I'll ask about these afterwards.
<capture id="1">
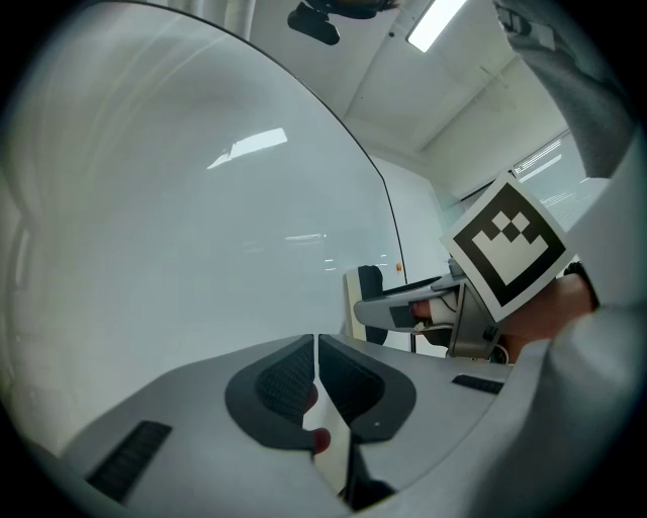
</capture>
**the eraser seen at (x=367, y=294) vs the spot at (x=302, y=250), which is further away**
eraser seen at (x=367, y=294)

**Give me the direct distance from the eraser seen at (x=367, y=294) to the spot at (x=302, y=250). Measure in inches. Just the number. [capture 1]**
4.0

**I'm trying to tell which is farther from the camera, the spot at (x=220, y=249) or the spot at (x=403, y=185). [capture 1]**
spot at (x=403, y=185)

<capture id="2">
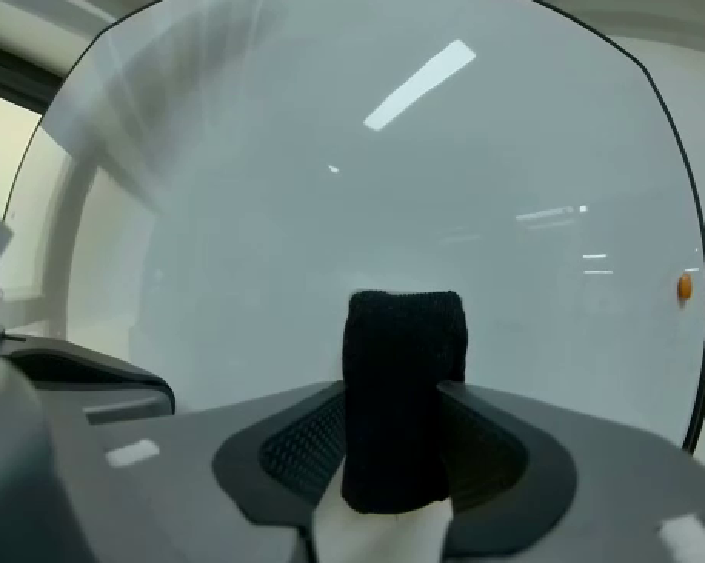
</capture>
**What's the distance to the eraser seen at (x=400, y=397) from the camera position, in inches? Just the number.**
4.0

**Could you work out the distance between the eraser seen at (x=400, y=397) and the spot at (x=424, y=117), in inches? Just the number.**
7.1

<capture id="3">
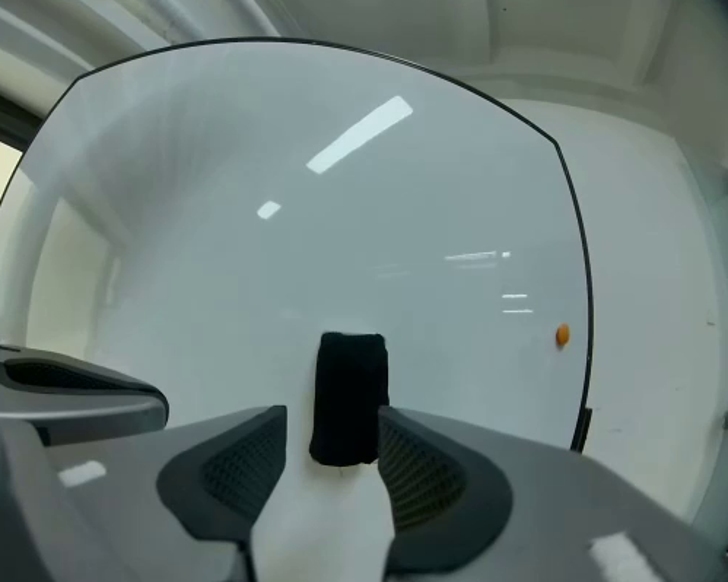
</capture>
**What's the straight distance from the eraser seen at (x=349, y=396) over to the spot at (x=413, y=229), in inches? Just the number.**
7.2

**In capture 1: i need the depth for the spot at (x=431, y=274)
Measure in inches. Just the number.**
47.9

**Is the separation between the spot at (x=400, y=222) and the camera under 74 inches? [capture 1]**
yes

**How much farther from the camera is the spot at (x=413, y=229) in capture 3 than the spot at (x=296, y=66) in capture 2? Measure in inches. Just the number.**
3.7

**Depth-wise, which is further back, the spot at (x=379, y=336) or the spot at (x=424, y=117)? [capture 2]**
spot at (x=424, y=117)

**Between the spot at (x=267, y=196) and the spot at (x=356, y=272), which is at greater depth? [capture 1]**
spot at (x=356, y=272)

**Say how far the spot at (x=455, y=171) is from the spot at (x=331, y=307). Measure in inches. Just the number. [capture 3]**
10.0

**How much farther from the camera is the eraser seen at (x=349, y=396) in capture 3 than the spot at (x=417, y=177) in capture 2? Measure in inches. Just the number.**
1.0

